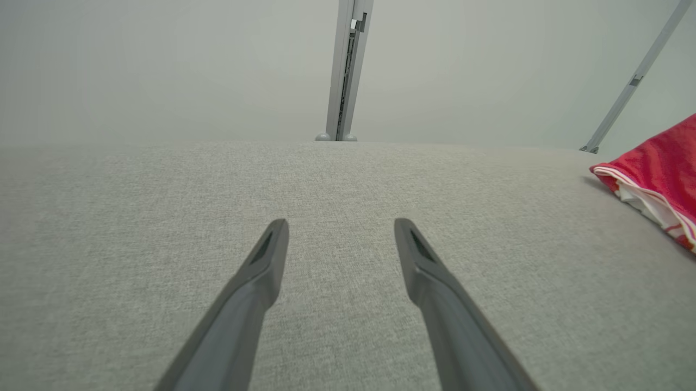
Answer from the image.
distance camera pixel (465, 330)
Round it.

0.06 m

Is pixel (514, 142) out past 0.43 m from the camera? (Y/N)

Y

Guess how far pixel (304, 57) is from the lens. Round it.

0.56 m

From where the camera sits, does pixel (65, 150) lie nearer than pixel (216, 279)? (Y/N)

N

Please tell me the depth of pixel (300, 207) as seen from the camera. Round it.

0.21 m

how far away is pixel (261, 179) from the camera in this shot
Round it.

0.24 m

